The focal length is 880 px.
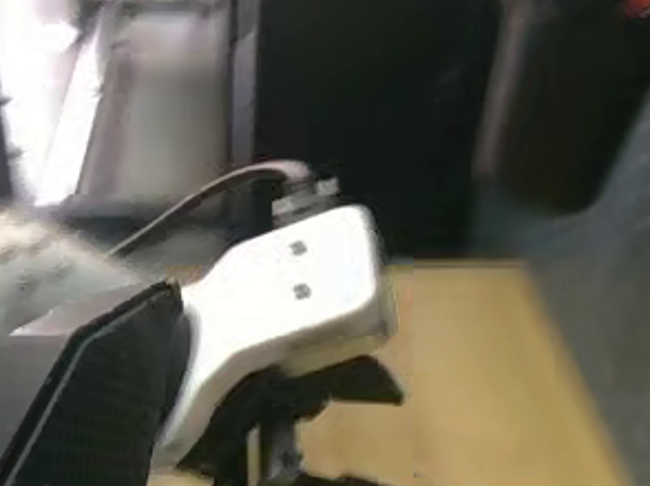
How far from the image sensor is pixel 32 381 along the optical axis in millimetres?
77

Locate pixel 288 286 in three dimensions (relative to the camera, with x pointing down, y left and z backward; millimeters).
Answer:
(15, 12, -307)

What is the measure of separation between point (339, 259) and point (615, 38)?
0.519 ft

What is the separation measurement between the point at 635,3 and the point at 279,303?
195 mm

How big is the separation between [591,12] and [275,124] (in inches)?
23.13

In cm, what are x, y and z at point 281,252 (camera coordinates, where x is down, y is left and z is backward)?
(0.4, 1.5, -32.1)

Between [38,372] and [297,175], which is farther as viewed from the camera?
[297,175]

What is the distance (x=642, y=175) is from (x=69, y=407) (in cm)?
44.2

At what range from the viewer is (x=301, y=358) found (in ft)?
0.991

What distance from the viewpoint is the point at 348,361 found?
0.334 meters

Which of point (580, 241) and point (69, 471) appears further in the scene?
point (580, 241)

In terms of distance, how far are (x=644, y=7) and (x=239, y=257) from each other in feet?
0.640

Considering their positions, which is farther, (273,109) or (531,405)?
(273,109)

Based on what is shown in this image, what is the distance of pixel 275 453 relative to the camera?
1.064 feet

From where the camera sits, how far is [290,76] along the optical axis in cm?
88.6

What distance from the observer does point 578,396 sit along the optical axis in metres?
0.549

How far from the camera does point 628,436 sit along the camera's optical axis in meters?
0.482

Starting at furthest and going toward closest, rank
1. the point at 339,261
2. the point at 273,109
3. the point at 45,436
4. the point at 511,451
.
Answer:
the point at 273,109 → the point at 511,451 → the point at 339,261 → the point at 45,436

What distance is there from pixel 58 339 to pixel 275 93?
32.70 inches

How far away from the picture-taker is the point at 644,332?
1.531 feet

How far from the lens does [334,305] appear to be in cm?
29.2

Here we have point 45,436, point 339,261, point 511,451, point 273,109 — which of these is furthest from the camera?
point 273,109

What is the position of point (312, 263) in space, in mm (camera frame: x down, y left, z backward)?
(7, 4, -310)
